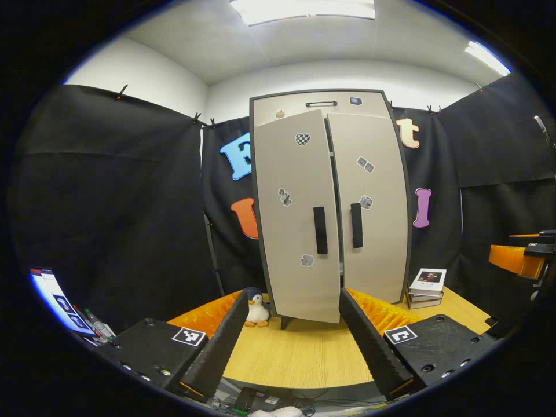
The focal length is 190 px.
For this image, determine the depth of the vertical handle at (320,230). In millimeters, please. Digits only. 457
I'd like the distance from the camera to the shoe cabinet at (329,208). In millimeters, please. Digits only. 452
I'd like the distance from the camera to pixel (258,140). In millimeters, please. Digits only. 555
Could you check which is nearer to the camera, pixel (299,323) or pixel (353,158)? pixel (353,158)
